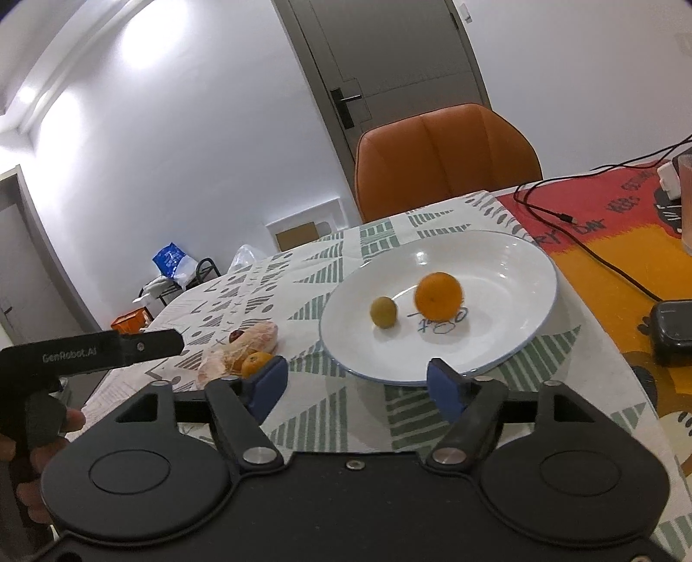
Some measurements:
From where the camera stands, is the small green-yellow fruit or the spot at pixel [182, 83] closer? The small green-yellow fruit is in front.
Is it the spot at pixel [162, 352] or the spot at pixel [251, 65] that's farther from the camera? The spot at pixel [251, 65] is further away.
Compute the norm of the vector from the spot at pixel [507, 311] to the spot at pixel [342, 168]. Roughly 1.59m in a straight line.
